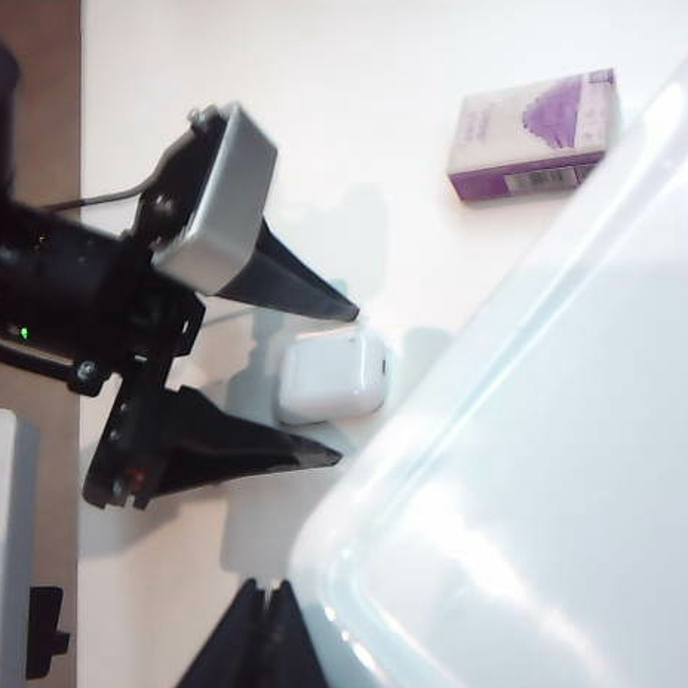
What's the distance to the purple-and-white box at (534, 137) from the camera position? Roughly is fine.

around 32 cm

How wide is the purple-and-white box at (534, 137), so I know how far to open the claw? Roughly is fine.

around 7 cm

